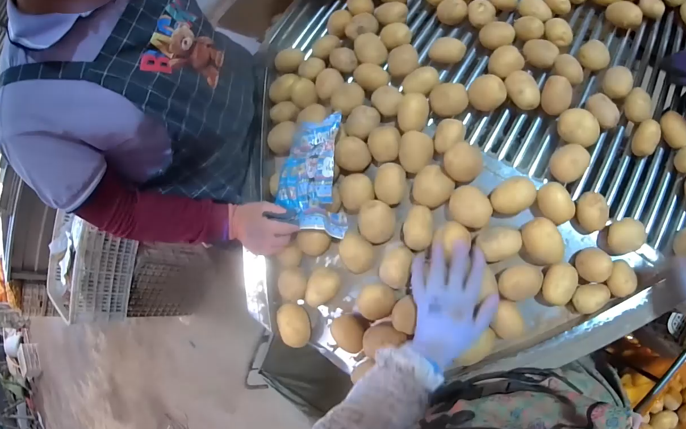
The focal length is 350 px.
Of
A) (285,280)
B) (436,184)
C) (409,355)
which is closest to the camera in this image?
(409,355)

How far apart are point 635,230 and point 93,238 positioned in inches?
60.42

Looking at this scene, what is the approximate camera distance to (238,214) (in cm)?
60.3

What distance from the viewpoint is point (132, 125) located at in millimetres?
405

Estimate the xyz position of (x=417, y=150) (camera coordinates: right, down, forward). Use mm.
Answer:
(117, -103, 548)

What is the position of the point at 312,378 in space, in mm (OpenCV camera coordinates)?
(-120, 527, 1059)

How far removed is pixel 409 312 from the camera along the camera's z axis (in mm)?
509

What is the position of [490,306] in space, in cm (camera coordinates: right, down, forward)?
(20.4, 13.0, 44.9)

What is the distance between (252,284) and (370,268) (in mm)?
221

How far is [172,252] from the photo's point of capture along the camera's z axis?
142.9 cm

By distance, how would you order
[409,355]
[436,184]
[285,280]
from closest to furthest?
1. [409,355]
2. [436,184]
3. [285,280]

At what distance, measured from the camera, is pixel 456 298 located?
455mm

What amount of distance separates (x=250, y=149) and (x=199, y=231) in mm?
193

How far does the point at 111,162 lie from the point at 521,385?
679 mm

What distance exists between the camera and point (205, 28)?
49.1 cm

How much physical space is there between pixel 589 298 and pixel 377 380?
1.086 ft

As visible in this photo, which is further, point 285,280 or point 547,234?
point 285,280

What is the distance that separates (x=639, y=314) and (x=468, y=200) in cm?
31.8

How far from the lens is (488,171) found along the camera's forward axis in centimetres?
53.1

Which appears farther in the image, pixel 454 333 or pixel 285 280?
pixel 285 280

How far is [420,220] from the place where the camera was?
1.763ft

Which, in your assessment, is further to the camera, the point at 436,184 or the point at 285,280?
the point at 285,280

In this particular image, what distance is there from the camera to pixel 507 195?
0.486m
